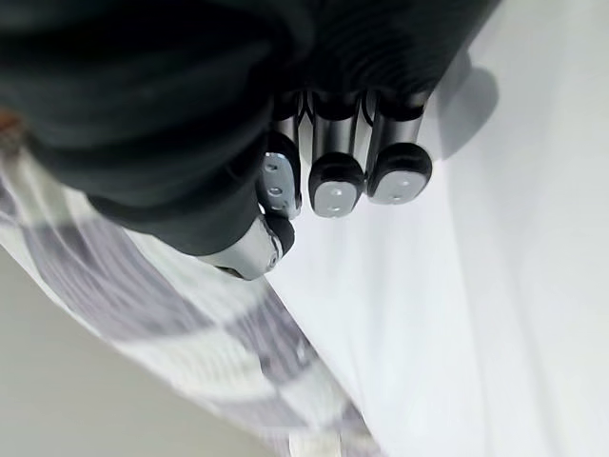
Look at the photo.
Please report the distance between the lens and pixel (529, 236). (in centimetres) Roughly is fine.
Around 14 centimetres
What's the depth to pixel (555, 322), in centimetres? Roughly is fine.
Around 15 centimetres
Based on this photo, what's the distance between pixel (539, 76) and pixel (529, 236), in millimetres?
Around 71 millimetres
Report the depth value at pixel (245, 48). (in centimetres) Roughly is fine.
Around 5 centimetres
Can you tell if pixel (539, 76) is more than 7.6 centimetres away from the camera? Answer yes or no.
Yes
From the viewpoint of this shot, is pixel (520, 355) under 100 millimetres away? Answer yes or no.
No
